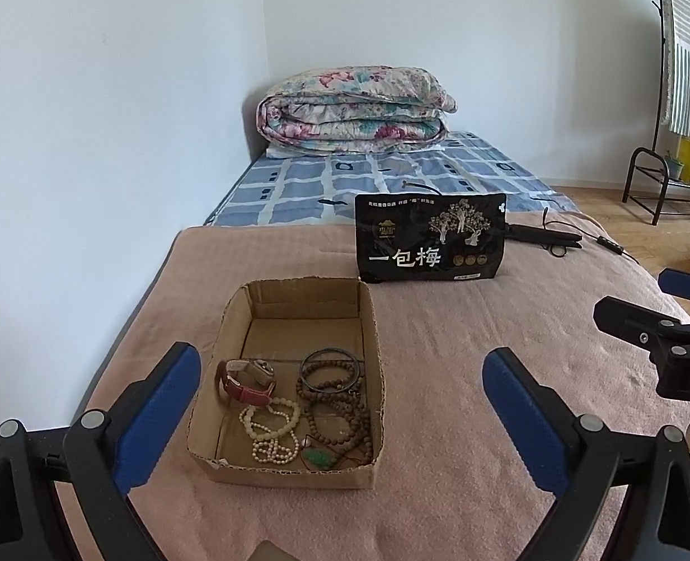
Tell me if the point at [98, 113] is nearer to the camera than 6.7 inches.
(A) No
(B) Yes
(A) No
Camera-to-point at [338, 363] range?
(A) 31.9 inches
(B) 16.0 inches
(B) 16.0 inches
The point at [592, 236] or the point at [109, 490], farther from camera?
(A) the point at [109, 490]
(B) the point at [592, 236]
(B) the point at [592, 236]
